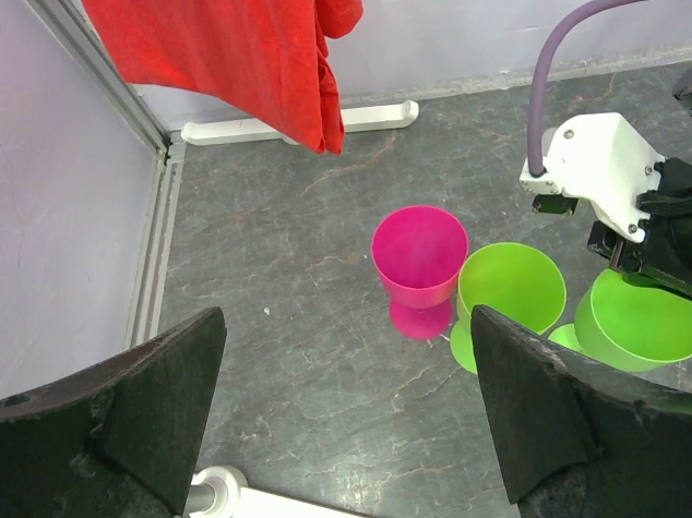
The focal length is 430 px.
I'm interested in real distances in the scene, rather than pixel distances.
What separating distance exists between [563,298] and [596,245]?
0.07 metres

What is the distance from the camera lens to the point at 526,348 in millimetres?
101

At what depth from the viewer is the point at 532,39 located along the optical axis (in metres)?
0.58

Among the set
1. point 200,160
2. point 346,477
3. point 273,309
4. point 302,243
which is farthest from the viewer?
point 200,160

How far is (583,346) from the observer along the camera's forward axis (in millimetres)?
358

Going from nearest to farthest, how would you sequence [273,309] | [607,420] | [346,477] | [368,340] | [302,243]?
[607,420] < [346,477] < [368,340] < [273,309] < [302,243]

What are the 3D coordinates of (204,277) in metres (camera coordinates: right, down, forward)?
(-0.193, 0.025, 0.584)

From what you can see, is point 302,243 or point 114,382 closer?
point 114,382

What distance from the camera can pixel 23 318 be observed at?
0.46 metres

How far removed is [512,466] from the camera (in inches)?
4.32

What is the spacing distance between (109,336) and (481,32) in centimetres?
65.7

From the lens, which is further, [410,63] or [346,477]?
[410,63]

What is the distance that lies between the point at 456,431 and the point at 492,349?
369mm

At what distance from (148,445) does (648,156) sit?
296mm

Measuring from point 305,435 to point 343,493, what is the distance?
0.07 meters

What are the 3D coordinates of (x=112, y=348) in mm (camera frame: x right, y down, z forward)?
(-322, 124, 589)

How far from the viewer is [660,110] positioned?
58.7 cm

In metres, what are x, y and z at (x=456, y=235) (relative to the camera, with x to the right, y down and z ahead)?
(0.100, -0.022, 0.382)

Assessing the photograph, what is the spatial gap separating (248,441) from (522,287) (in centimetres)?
33.8

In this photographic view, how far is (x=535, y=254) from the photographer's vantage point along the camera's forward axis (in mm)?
352

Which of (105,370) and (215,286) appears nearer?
(105,370)

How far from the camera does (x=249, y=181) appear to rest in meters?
0.65

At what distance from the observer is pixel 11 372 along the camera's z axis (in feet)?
1.43
